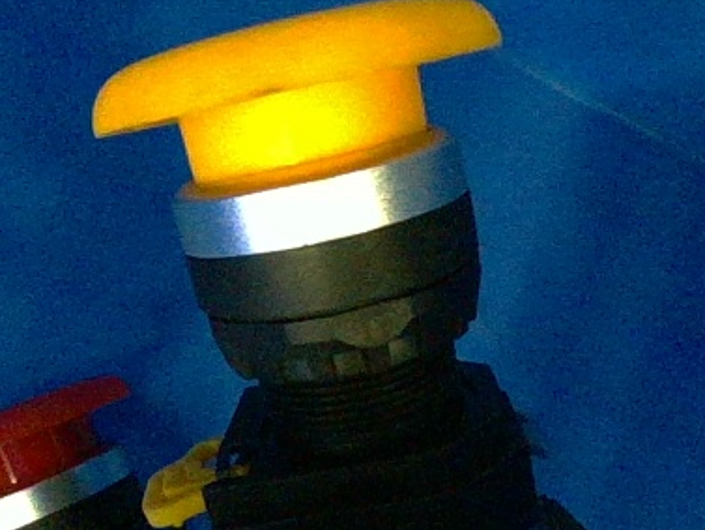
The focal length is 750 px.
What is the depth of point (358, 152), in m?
0.070
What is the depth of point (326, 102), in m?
0.068
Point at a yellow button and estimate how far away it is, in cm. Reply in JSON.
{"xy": [302, 94], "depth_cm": 6.7}
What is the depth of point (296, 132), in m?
0.068
